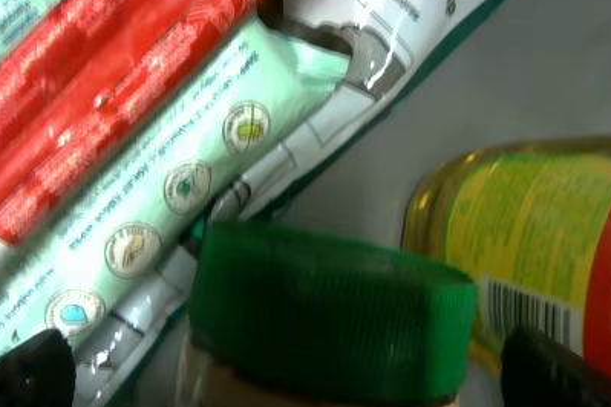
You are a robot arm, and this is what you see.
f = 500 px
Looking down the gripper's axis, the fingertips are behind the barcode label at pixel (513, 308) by 1.3cm.
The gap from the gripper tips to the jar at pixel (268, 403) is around 1.5cm.
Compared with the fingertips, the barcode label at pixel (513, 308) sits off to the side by 4.9cm right.
